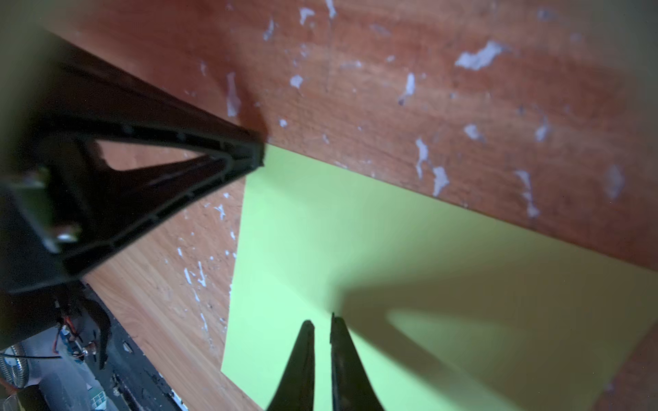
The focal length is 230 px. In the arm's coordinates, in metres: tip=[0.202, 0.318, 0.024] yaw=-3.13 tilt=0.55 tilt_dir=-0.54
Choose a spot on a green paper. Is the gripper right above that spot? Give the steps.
Green paper: at (492, 317)
Spot straight below the gripper: (336, 313)
Offset right in the picture ≈ 0.057 m
Offset up in the picture ≈ 0.017 m
Picture right, in the arm's axes = (cos(yaw), sin(yaw)) = (cos(-3.13), sin(-3.13)) = (-1.000, -0.012)
Picture up, in the arm's axes = (-sin(yaw), cos(yaw)) = (0.012, -1.000)
Move = offset right * picture right + offset up * picture up = 0.057 * (-1.000, -0.012) + 0.017 * (0.012, -1.000) = (-0.057, -0.018) m
Target = tip + move = (0.202, 0.318) + (-0.057, -0.018) = (0.145, 0.300) m
Length of the move = sqrt((-0.057)^2 + (-0.018)^2) = 0.060 m
Lined up (within 0.02 m)? 0.060 >= 0.02, so no
